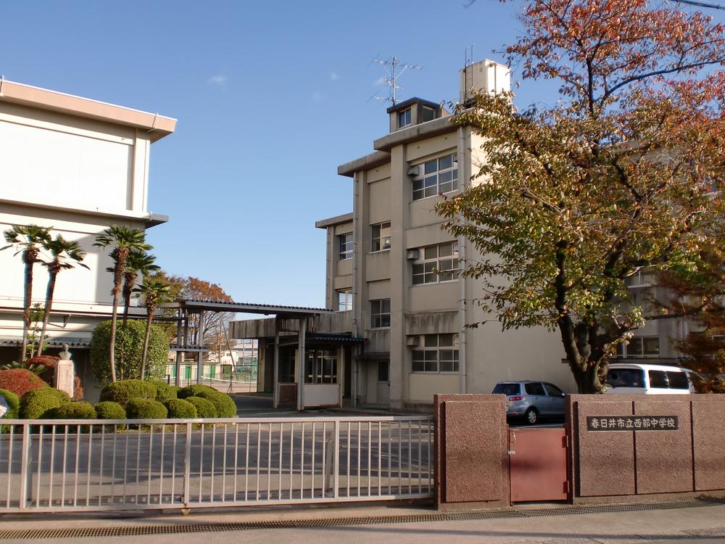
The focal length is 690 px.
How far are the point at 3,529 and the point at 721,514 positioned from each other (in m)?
8.65

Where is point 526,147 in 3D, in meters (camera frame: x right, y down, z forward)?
(2.68, -2.03, 11.22)

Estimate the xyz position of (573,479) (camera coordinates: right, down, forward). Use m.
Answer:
(2.81, 2.75, 9.16)

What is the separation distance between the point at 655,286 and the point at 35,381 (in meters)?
18.5

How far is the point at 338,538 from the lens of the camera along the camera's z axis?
7.45 metres

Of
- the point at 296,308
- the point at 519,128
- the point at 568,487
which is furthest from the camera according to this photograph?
the point at 296,308

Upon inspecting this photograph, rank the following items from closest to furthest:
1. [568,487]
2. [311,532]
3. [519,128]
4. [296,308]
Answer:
1. [311,532]
2. [568,487]
3. [519,128]
4. [296,308]

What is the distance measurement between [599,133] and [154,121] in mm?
25292

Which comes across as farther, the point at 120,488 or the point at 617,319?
the point at 617,319

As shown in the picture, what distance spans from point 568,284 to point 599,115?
3136mm

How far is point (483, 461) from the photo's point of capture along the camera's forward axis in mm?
8789

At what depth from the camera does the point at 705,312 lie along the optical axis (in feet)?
48.9

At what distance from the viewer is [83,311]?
29.9 metres

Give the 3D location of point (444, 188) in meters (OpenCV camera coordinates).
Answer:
(3.43, -3.49, 28.91)

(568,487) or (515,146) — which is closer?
(568,487)

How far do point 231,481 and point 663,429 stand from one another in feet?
20.5

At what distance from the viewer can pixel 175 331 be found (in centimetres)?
5447

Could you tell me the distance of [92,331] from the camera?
28359mm

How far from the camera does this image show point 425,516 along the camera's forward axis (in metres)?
8.43

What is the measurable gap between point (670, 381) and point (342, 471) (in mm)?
11973

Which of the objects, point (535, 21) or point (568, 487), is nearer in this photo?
point (568, 487)

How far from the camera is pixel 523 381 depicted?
909 inches

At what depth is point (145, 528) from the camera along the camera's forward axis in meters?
7.78
